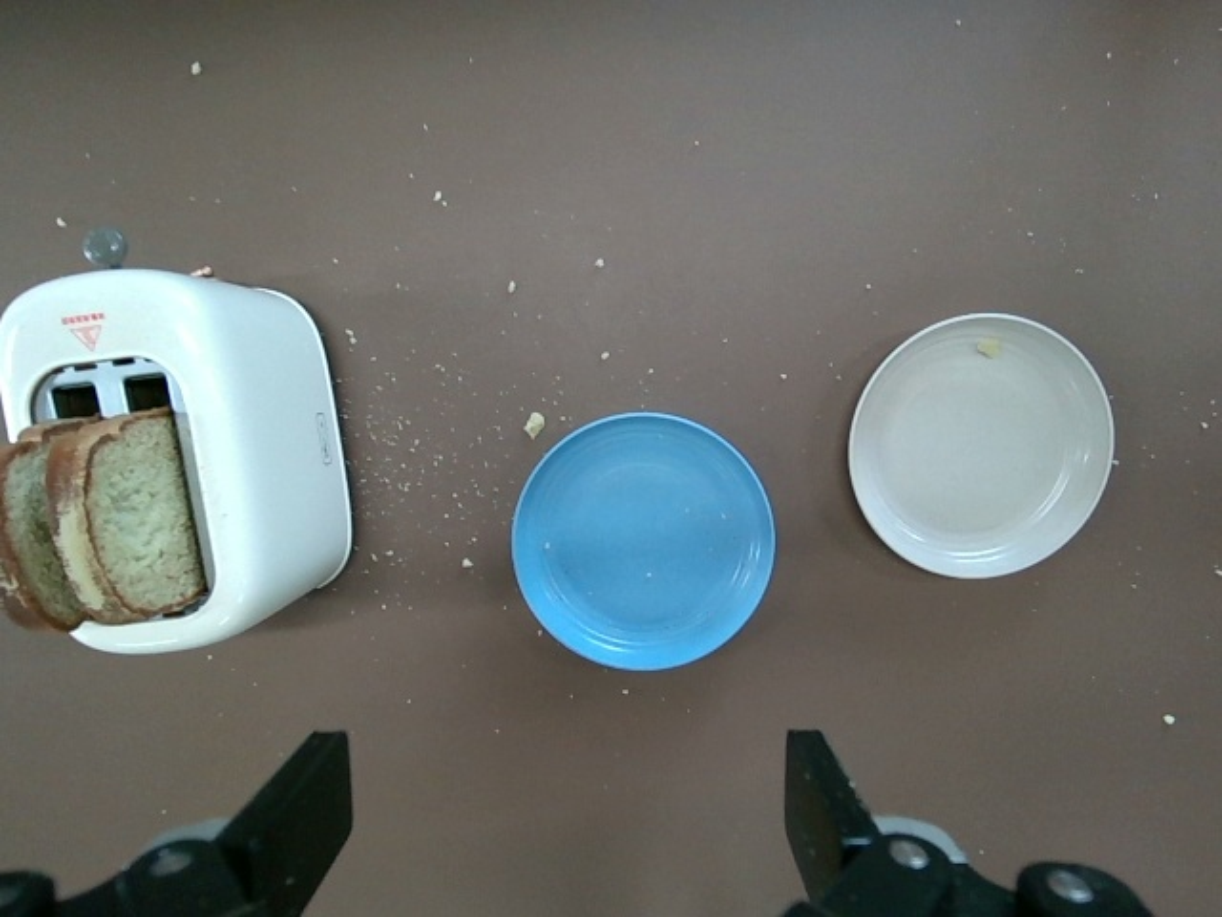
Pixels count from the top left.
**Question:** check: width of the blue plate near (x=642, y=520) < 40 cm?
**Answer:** yes

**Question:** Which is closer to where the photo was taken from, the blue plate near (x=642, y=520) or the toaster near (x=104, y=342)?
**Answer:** the toaster

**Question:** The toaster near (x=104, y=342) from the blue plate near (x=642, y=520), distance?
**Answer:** 363 mm

